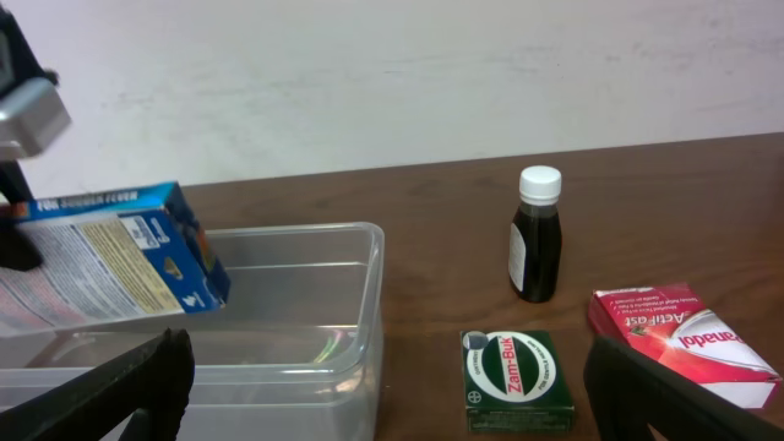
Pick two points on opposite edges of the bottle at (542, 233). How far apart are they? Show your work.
Actual span ≈ 3.7 cm
Edge pixels: (511, 232), (560, 235)
Span in pixels = √((560 - 511)² + (235 - 232)²) = 49 px
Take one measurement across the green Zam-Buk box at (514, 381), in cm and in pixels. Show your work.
Actual span ≈ 6.1 cm
Edge pixels: (464, 381), (564, 381)
Span in pixels = 564 - 464 = 100 px
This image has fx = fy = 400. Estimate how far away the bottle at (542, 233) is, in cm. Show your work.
Distance from the camera = focal length · actual span / span in pixels = 400 · 3.7 / 49 = 30.2 cm
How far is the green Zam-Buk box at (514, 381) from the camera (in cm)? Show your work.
Distance from the camera = focal length · actual span / span in pixels = 400 · 6.1 / 100 = 24.4 cm
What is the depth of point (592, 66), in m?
0.529
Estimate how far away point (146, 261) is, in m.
0.241
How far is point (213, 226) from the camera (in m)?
0.514
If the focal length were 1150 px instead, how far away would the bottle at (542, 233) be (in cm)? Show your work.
Distance from the camera = focal length · actual span / span in pixels = 1150 · 3.7 / 49 = 86.8 cm
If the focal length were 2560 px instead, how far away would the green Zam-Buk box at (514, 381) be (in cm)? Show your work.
Distance from the camera = focal length · actual span / span in pixels = 2560 · 6.1 / 100 = 156.2 cm
